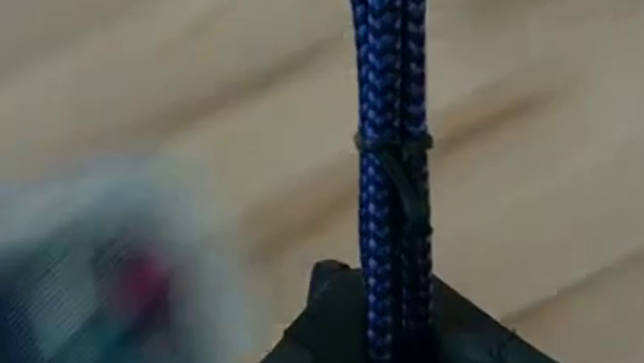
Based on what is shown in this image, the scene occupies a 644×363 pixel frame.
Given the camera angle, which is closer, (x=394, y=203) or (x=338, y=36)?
(x=394, y=203)

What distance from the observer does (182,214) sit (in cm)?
26.3

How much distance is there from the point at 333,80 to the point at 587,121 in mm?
115

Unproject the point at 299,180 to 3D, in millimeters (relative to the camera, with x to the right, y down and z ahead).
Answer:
(-10, 0, 260)

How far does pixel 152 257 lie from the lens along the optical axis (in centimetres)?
26.1

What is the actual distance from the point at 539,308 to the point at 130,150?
0.197 metres

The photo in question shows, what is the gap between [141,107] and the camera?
0.896ft

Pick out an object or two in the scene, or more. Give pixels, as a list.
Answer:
- strands (392, 150)

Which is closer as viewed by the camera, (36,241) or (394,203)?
(394,203)

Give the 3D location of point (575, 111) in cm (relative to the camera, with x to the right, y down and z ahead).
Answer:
(11.2, -3.1, 25.3)

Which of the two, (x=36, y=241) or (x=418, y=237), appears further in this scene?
(x=36, y=241)

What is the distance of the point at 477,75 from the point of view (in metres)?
0.260

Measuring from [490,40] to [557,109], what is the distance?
0.044 m

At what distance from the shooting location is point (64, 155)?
273 mm

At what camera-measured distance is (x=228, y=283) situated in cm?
25.6

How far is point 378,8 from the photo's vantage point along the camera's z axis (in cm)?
7.0

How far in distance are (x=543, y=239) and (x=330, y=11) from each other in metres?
0.141

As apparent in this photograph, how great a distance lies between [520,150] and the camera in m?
0.253
